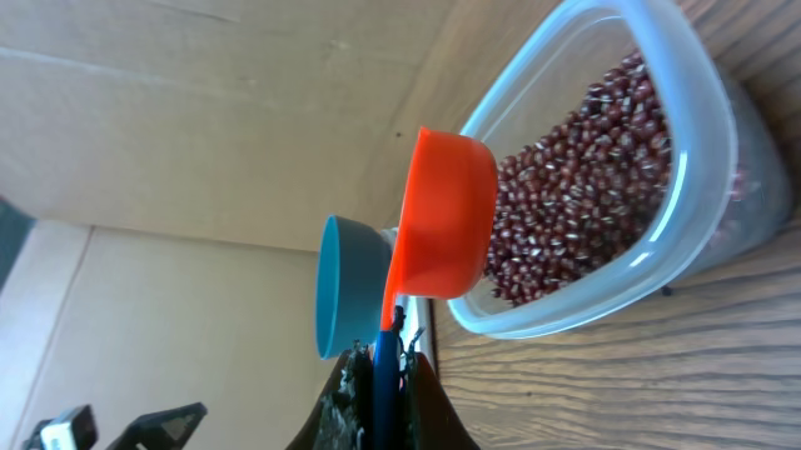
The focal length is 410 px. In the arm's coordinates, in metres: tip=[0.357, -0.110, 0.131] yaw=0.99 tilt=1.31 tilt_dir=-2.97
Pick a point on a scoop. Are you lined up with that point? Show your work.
Scoop: at (452, 183)
Spot straight below the gripper: (781, 375)
Offset right in the image ≈ -0.007 m
Offset up in the image ≈ 0.056 m
Image right, in the arm's axes = (cos(yaw), sin(yaw)) = (cos(0.99), sin(0.99)) = (0.549, 0.836)
Image up, in the arm's axes = (-sin(yaw), cos(yaw)) = (-0.836, 0.549)
Move = offset right × image right + offset up × image up = -0.007 × (0.549, 0.836) + 0.056 × (-0.836, 0.549) = (-0.051, 0.025) m
Target = tip + move = (0.357, -0.110) + (-0.051, 0.025) = (0.306, -0.085) m
Length of the move = √((-0.051)² + 0.025²) = 0.057 m
Lined up (within 0.02 m)? 0.057 ≥ 0.02, so no
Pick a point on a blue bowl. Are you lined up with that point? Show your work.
Blue bowl: at (354, 249)
Spot straight below the gripper: (781, 375)
Offset right in the image ≈ -0.299 m
Offset up in the image ≈ 0.120 m
Image right, in the arm's axes = (cos(yaw), sin(yaw)) = (cos(0.99), sin(0.99)) = (0.549, 0.836)
Image up, in the arm's axes = (-sin(yaw), cos(yaw)) = (-0.836, 0.549)
Move = offset right × image right + offset up × image up = -0.299 × (0.549, 0.836) + 0.120 × (-0.836, 0.549) = (-0.264, -0.184) m
Target = tip + move = (0.357, -0.110) + (-0.264, -0.184) = (0.093, -0.294) m
Length of the move = √((-0.264)² + (-0.184)²) = 0.322 m
Lined up (within 0.02 m)? 0.322 ≥ 0.02, so no
